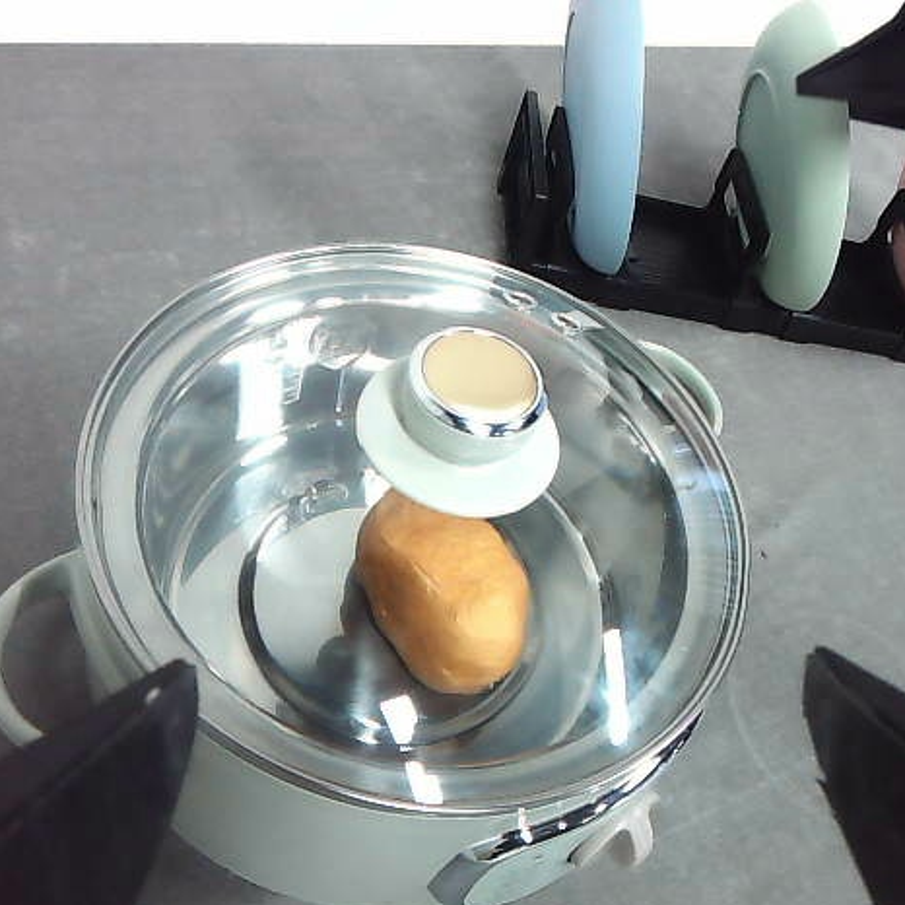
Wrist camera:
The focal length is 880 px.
The potato is roughly 3 inches across.
The distance from the camera to the potato is 14 inches.
